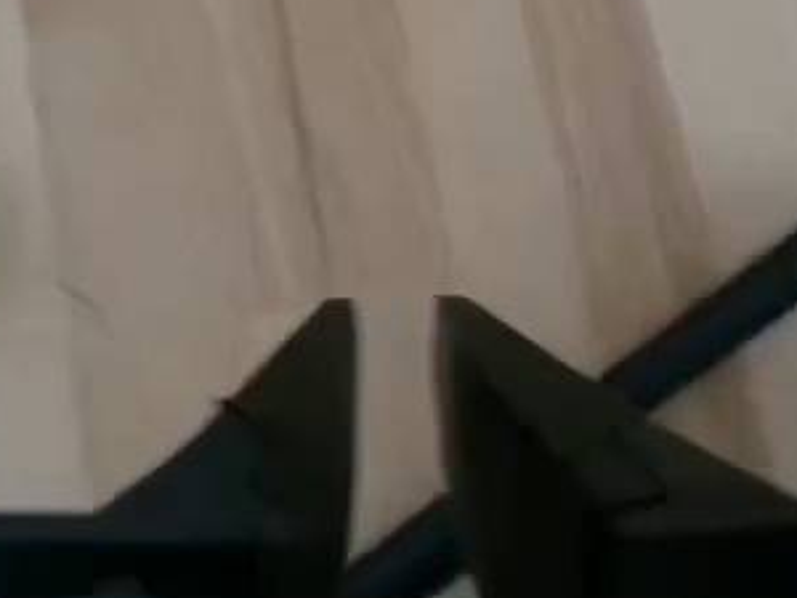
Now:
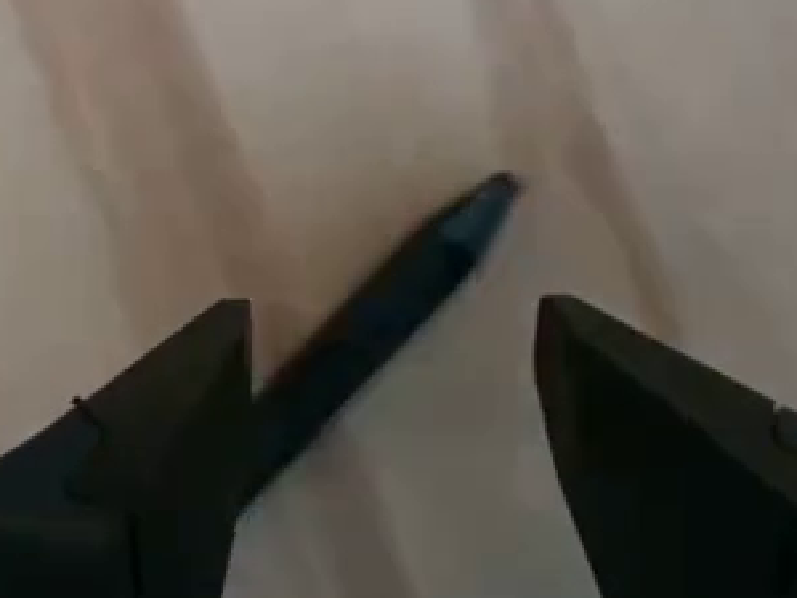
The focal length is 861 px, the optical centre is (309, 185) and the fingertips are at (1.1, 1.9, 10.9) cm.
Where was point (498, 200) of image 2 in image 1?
out of view
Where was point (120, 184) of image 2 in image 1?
[586, 154]
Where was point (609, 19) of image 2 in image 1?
out of view
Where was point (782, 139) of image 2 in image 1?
out of view
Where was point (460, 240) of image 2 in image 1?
out of view
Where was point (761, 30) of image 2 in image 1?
out of view
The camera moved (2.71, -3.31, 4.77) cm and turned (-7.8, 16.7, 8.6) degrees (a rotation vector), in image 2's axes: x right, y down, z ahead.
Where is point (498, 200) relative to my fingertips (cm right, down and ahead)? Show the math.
Same point in image 1: out of view, so can't triangulate
Estimated depth ≈ 11.6 cm
Right of the camera = (x - centre x) · depth / focal length = (498 - 309) · 11.6 / 861 = 2.5 cm
Down from the camera = (y - centre y) · depth / focal length = (200 - 185) · 11.6 / 861 = 0.2 cm
Offset = (right, down, depth) - fingertips = (2.5, 0.2, 11.6) - (1.1, 1.9, 10.9) = (1.4, -1.7, 0.7) cm
Between the fingers? maybe
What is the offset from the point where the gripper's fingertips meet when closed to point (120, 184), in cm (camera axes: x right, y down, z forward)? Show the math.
Same point in image 1: (586, 154)
Lens distortion: small
Without the rotation = (586, 154) rotated by (7.8, -16.7, -8.6) degrees = (313, 18)
Shift in x = 313 - 120 = 193 px
Pixels from centre = 313 - 309 = 4 px
Depth = (focal length · move right - pixels from centre · move ahead) / shift = (861 · 2.71 - 4 · 4.77) / 193 = (2333.31 - 19.08) / 193 = 2314.23 / 193 = 12.0 cm
Right of the camera = (x - centre x) · depth / focal length = (120 - 309) · 12.0 / 861 = -2.6 cm
Down from the camera = (y - centre y) · depth / focal length = (184 - 185) · 12.0 / 861 = 0.0 cm
Offset = (right, down, depth) - fingertips = (-2.6, 0.0, 12.0) - (1.1, 1.9, 10.9) = (-3.7, -1.9, 1.1) cm
Between the fingers? no
